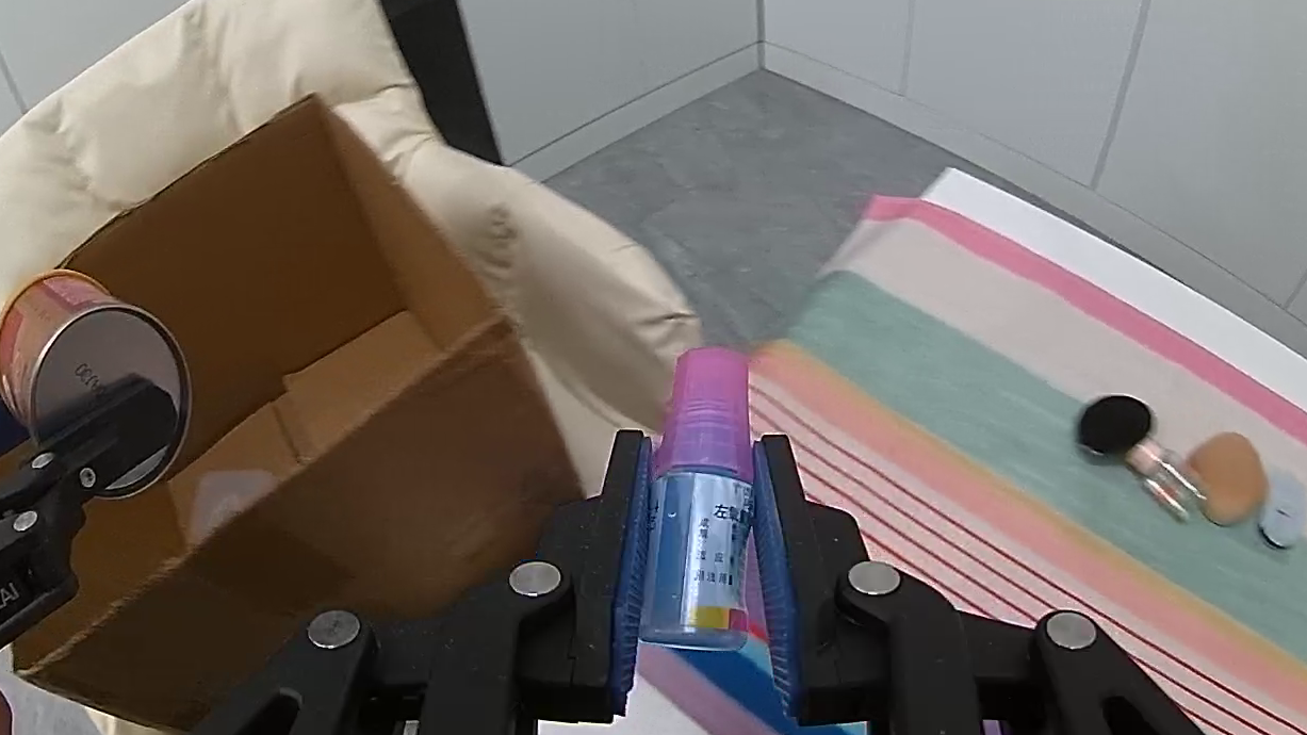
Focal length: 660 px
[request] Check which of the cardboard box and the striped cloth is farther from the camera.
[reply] the striped cloth
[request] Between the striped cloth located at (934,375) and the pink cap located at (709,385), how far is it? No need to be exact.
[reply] ~0.32 metres
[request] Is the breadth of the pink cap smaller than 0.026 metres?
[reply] yep
